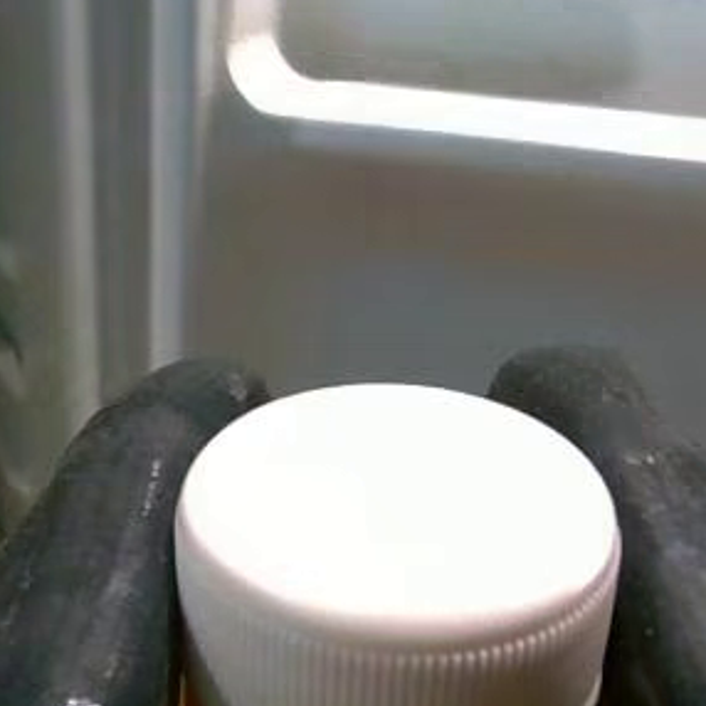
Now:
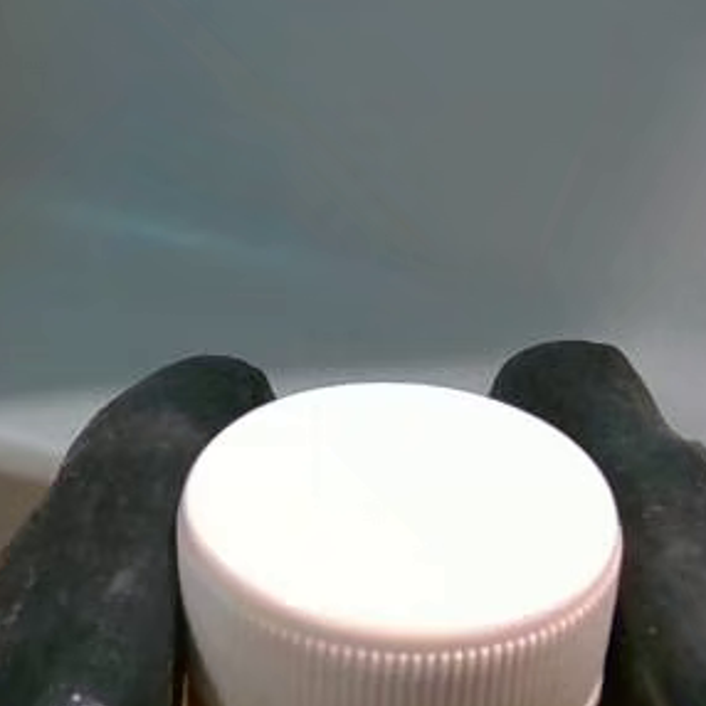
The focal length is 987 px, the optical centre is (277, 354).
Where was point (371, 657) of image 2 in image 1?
moved
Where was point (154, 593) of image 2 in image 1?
on the gripper
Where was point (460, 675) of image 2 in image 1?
moved
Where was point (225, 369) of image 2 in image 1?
on the gripper
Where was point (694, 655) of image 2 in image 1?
on the gripper
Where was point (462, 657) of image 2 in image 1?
moved
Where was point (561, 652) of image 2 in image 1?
on the gripper
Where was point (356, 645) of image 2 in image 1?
moved
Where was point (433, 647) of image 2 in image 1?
moved
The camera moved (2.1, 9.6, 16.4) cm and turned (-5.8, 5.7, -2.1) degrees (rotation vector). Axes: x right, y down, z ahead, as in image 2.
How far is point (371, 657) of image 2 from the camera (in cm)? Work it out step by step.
Match in image 1: it moved, so can't triangulate
Depth by eye ≈ 5.5 cm
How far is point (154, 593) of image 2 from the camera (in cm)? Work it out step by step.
Match in image 1: it moves with the camera, so can't triangulate
Depth by eye ≈ 6.2 cm
